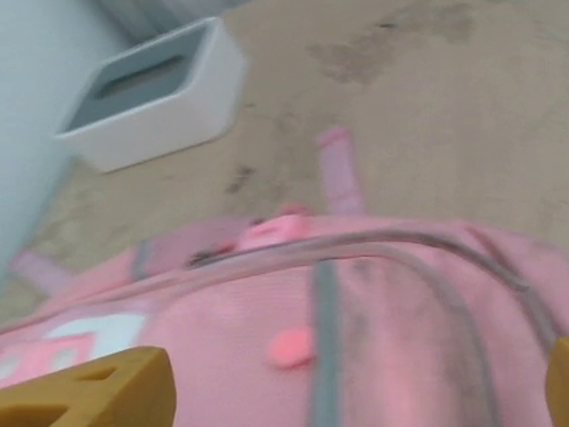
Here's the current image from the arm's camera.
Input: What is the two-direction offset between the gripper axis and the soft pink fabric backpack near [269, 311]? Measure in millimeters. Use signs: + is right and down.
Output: -35, 72
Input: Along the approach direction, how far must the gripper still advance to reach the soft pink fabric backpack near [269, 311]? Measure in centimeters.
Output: 9.7
